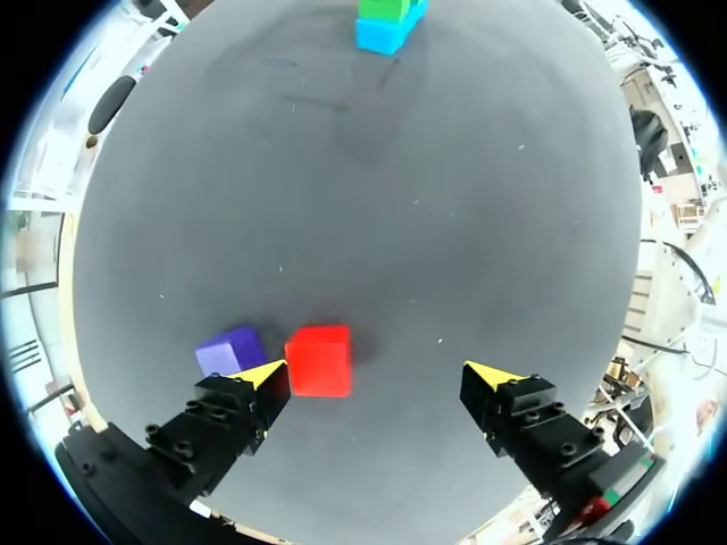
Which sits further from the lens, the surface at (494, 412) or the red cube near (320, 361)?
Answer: the red cube near (320, 361)
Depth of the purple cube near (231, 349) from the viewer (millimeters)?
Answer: 105 mm
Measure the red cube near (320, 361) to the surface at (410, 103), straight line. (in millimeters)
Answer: 165 mm
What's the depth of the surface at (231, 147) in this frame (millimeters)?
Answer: 124 mm
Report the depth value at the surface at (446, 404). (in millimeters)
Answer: 145 mm
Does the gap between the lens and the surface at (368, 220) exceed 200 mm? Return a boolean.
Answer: false
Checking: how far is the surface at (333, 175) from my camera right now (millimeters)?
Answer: 130 mm
